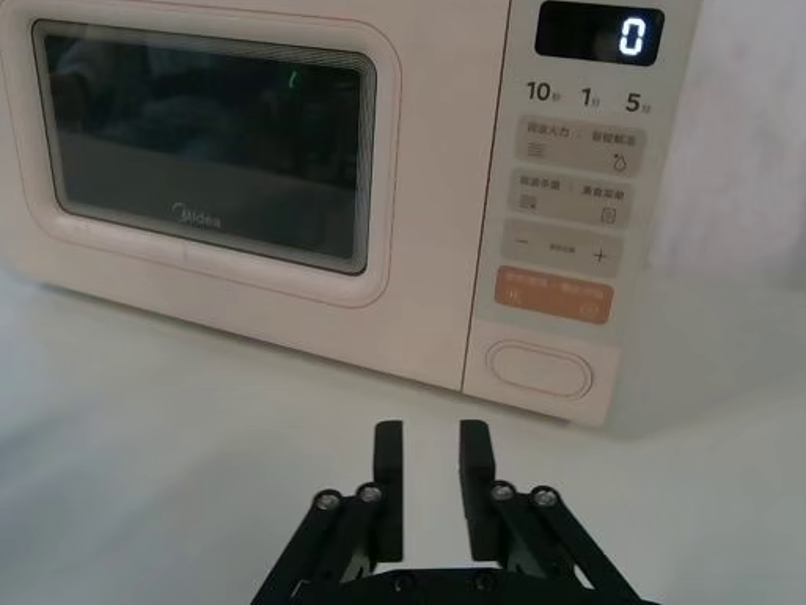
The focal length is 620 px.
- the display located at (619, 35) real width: 2.3cm
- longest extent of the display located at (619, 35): 5.1cm
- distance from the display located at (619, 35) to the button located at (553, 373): 17.5cm
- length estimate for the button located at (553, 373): 5.5cm
